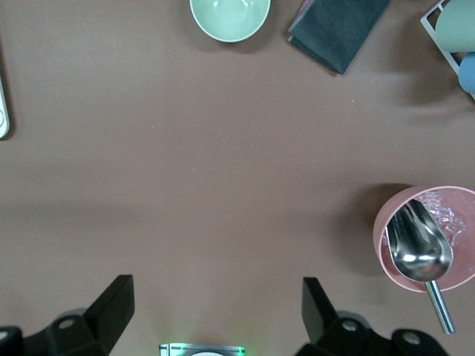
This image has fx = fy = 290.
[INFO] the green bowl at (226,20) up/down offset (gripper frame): up 11in
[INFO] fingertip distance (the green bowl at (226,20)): 17in
